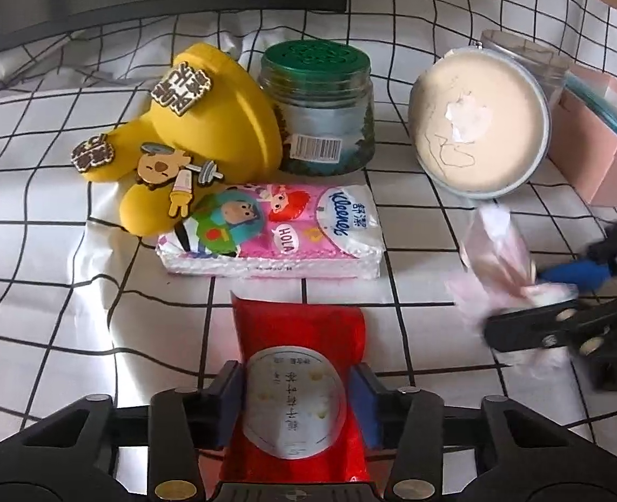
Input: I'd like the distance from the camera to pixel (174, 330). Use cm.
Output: Approx. 18.3 centimeters
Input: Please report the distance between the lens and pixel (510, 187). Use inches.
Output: Approx. 9.4 inches
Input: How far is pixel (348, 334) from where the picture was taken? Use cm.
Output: Approx. 17.6 centimeters
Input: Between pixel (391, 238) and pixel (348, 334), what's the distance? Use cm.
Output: Approx. 8.3 centimeters
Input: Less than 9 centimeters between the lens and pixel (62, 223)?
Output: No
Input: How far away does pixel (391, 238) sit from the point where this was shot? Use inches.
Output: Approx. 9.4 inches
